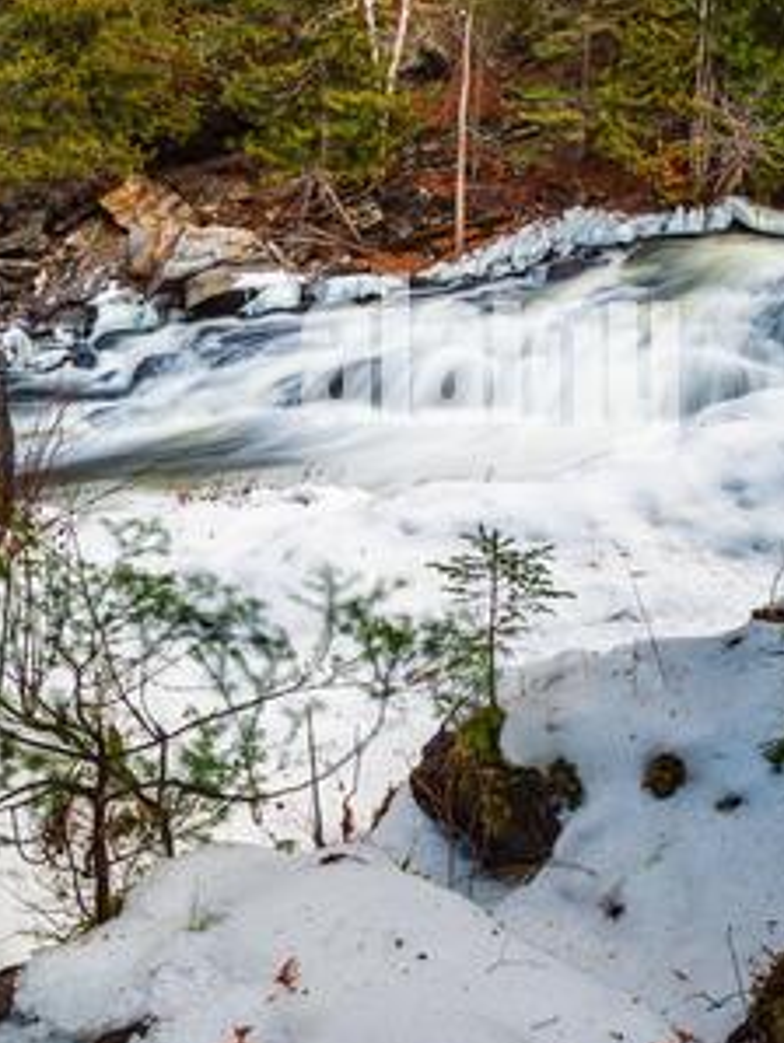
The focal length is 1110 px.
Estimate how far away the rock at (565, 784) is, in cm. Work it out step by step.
Endpoints: (555, 759), (577, 808)
Actual size ≈ 20.5 cm
Apparent size = sqrt((577 - 555)^2 + (808 - 759)^2) = 54 px
Depth = focal length * actual size / apparent size = 1110 * 20.5 / 54 = 421.4 cm
